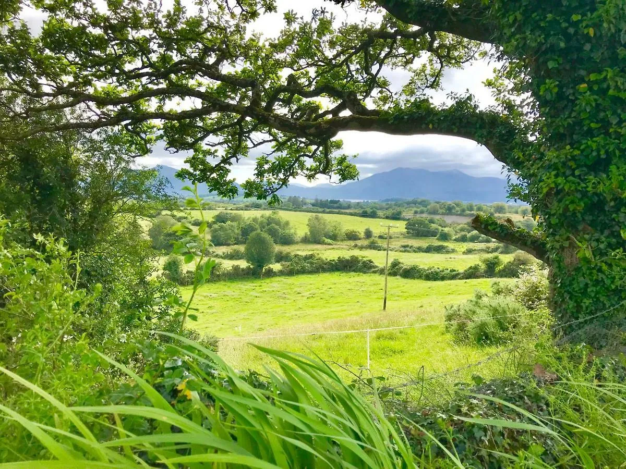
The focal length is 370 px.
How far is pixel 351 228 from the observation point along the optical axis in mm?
70500

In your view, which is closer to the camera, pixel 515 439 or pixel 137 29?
pixel 515 439

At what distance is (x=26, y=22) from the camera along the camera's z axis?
21.7ft

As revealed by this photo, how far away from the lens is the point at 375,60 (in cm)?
736

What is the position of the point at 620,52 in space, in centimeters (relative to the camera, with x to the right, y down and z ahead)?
(289, -172, 349)

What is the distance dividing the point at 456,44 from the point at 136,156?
756cm

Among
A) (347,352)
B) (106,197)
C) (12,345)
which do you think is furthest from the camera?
(347,352)

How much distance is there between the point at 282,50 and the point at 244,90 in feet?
3.56

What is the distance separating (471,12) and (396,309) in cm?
2631

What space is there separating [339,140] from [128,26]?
4910 mm

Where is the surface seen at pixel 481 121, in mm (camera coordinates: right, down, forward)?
(2385, -1603, 5246)

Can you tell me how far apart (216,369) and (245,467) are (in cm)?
81

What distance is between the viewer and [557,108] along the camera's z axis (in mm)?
3932

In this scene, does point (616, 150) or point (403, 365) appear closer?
point (616, 150)

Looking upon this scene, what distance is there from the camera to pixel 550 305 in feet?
13.4

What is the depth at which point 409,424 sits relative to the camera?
1605 mm

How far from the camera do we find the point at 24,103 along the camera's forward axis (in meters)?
7.80

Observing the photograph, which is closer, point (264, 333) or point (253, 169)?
point (253, 169)

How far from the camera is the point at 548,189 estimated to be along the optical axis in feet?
12.7

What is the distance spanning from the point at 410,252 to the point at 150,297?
53.6 m

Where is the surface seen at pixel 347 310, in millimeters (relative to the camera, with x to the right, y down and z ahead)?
(3542, 7750, 37906)

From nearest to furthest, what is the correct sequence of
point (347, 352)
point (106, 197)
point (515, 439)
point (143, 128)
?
1. point (515, 439)
2. point (143, 128)
3. point (106, 197)
4. point (347, 352)

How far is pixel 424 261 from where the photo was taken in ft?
167
